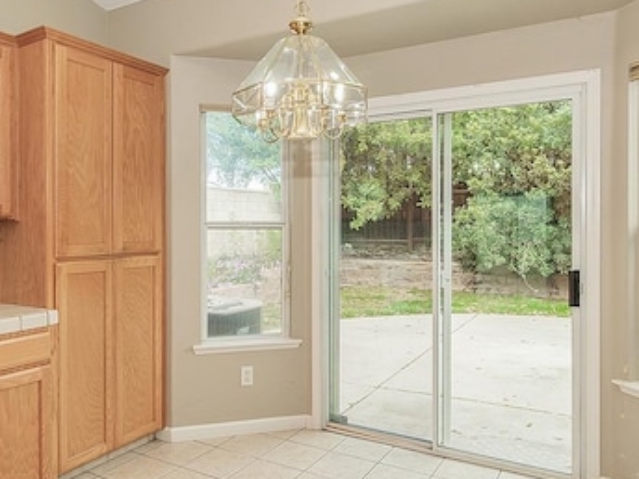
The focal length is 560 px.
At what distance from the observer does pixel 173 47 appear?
11.3ft

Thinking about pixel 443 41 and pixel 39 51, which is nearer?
pixel 39 51

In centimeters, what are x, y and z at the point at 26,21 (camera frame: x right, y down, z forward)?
(-170, -127, 318)

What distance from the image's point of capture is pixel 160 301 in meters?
3.46

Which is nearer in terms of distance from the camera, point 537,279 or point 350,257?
point 537,279

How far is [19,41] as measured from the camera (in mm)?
2829

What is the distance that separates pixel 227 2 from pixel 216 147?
0.89 metres

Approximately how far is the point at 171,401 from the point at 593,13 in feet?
10.5

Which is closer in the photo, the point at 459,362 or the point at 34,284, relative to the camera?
the point at 34,284

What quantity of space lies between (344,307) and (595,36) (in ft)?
6.93

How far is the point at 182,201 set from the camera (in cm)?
350

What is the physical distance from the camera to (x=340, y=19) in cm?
293

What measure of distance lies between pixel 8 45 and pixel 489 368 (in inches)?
125

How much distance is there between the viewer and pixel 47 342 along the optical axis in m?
2.67

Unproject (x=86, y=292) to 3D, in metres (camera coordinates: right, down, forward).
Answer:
(-1.25, 0.28, 2.96)

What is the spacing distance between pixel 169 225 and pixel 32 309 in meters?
0.98

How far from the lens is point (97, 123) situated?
9.84 ft

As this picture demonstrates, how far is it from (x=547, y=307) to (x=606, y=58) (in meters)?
1.33

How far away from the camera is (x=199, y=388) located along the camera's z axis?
140 inches

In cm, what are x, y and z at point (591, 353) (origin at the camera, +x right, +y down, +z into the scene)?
(140, 59, 298)

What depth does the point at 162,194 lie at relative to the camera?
11.4 feet
